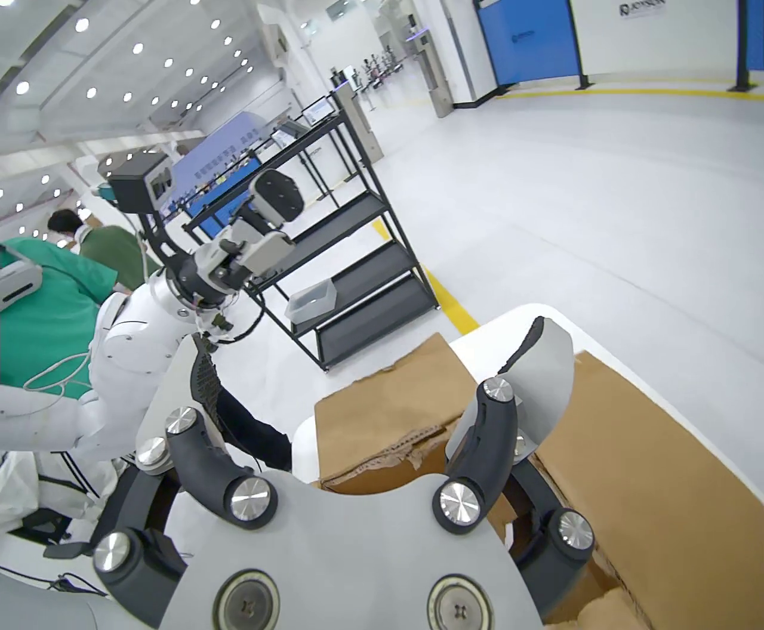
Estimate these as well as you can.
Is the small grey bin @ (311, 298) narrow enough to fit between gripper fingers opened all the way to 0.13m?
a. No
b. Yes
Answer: a
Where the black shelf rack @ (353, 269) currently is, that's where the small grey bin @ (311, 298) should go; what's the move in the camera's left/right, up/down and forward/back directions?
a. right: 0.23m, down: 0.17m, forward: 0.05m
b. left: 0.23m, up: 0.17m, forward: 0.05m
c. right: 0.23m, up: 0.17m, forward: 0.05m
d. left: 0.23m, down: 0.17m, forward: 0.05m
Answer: c
